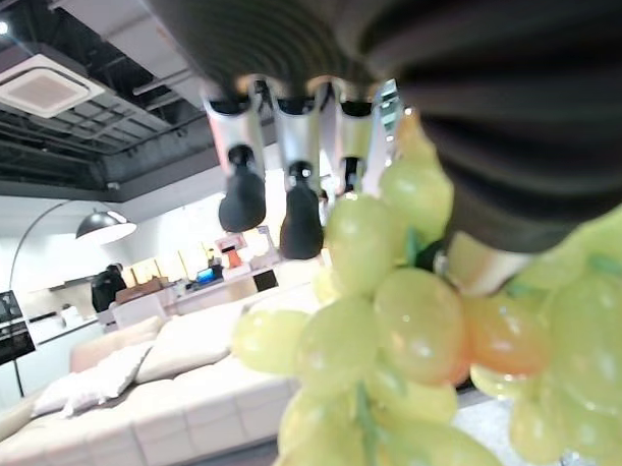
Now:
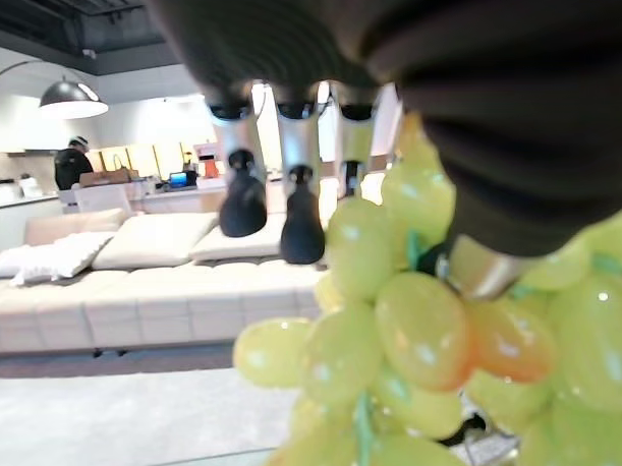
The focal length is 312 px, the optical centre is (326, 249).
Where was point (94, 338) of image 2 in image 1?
[146, 459]
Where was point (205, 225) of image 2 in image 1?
[236, 314]
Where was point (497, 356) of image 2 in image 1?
moved
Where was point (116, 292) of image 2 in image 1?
[162, 403]
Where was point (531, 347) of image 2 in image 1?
moved
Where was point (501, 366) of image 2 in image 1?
moved
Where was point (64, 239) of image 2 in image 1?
[107, 359]
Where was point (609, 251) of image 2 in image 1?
moved
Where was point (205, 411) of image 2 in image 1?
out of view
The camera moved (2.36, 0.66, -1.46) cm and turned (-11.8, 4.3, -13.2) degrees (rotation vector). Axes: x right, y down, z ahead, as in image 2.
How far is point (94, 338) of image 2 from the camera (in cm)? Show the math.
Same point in image 1: (146, 459)
Lens distortion: small
Corrected for the turn = (146, 459) rotated by (11.8, -4.3, 13.2) degrees = (98, 339)
Disparity in x = 98 − 94 = 4 px, too small to triangulate
Depth by eye ≈ 157.5 cm
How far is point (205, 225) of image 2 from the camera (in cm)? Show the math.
Same point in image 1: (236, 314)
Lens distortion: small
Corrected for the turn = (236, 314) rotated by (11.8, -4.3, 13.2) degrees = (206, 225)
Disparity in x = 206 − 205 = 1 px, too small to triangulate
Depth by eye ≈ 215.8 cm
